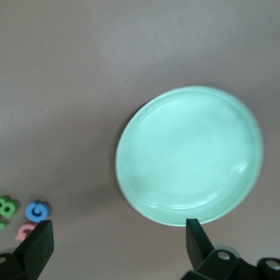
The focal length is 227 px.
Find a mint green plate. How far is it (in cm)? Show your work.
Pixel: (189, 154)
Opposite edges: (115, 156), (263, 156)
Apparent size = 263 - 115 = 148 px
Actual size: about 20.1 cm
Distance from the camera = focal length * actual size / apparent size = 227 * 20.1 / 148 = 30.8 cm
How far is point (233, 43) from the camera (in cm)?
29.4
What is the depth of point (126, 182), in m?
0.313
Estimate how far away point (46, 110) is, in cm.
30.4
